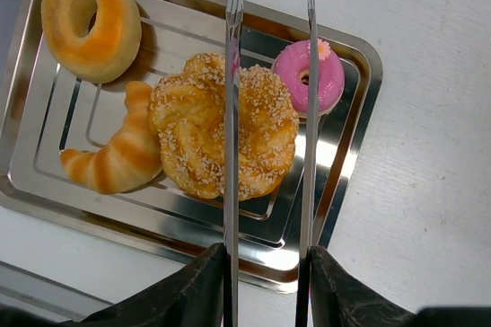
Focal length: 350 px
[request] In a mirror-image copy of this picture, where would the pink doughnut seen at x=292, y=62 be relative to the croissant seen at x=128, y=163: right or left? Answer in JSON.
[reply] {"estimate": "left"}
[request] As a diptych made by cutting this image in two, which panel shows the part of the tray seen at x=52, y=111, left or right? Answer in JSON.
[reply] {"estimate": "left"}
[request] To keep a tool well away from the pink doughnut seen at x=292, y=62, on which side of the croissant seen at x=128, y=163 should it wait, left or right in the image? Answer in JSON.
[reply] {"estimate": "left"}
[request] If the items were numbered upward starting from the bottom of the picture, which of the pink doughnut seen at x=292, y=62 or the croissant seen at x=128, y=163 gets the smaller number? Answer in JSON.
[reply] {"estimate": "the croissant"}
